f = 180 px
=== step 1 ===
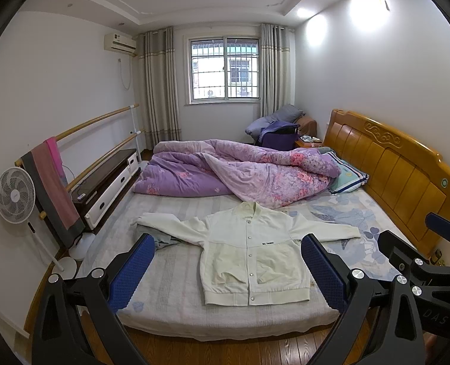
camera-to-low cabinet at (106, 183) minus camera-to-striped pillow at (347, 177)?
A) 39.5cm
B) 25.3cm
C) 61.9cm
C)
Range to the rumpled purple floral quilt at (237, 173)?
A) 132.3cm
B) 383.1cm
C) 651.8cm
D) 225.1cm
A)
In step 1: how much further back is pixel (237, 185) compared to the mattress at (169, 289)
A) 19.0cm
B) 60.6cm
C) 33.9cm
B)
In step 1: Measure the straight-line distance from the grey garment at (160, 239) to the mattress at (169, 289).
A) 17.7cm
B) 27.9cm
B)
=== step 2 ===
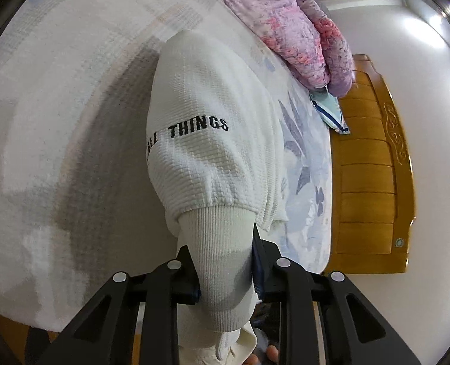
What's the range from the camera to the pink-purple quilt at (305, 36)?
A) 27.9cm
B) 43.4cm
B)
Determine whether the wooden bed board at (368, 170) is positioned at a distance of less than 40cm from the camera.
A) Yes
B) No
B)
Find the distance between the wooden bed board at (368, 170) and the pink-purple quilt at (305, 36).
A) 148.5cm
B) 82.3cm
B)
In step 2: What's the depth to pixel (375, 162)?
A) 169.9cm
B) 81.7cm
B)
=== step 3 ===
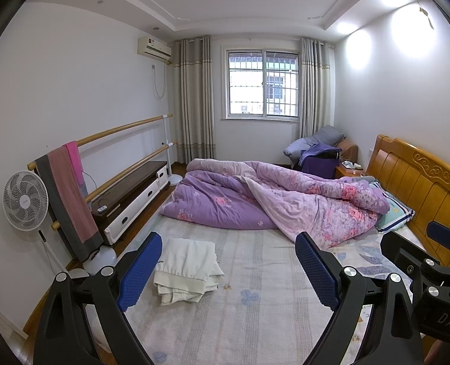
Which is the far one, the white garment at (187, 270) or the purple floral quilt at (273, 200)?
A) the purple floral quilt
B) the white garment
A)
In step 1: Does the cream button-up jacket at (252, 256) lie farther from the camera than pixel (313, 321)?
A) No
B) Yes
B)
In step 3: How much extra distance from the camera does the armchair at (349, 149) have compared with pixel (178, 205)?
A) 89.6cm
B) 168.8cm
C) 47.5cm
A)
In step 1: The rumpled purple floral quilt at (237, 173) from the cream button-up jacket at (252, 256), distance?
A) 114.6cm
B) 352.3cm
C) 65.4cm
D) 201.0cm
C)
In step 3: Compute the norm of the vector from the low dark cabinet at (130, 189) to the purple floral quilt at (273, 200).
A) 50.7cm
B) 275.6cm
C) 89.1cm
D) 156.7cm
D)
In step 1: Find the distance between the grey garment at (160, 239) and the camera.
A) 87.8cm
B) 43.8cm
A)
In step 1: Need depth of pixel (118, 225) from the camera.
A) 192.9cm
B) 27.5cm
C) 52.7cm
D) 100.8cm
D)
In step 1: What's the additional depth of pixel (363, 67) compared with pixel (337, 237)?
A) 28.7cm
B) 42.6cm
A)
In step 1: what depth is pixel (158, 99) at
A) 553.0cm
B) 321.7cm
B)
